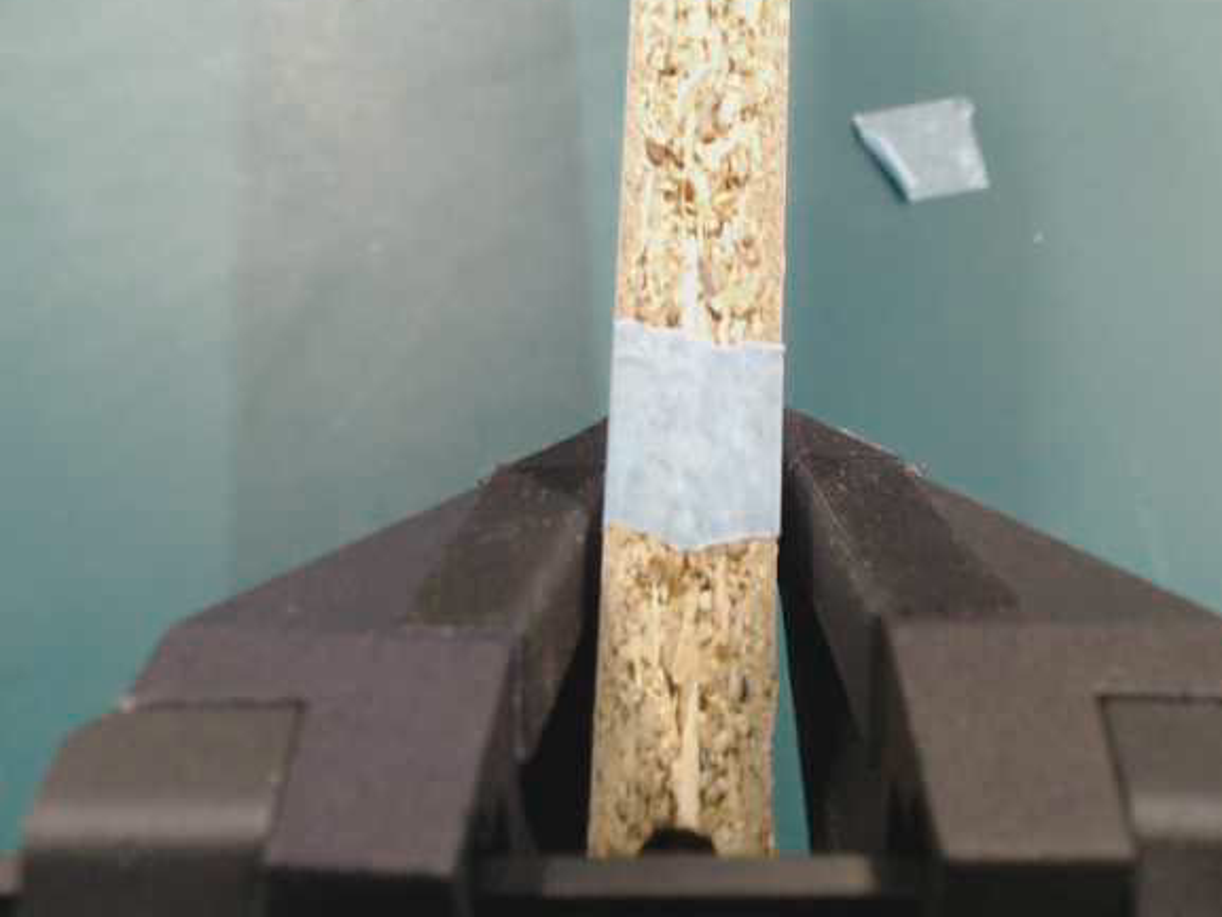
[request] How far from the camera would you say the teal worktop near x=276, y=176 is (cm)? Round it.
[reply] 22 cm
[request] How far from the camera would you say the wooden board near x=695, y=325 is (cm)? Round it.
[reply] 12 cm
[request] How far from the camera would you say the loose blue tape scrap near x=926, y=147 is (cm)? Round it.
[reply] 22 cm
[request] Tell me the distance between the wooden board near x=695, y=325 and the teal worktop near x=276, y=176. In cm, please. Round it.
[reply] 12 cm
